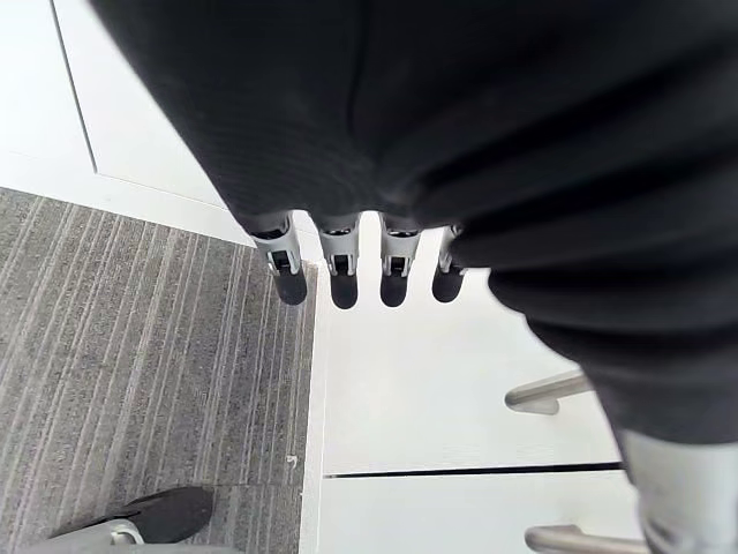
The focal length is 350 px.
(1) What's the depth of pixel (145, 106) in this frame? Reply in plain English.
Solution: 45.0 cm or so.
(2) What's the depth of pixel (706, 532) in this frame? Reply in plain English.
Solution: It's about 6.4 cm away.
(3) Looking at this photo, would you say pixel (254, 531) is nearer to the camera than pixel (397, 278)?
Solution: No.
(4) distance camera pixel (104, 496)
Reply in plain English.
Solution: Maybe 46.4 cm.
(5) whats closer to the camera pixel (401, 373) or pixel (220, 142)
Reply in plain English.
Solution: Pixel (220, 142) is the nearer one.
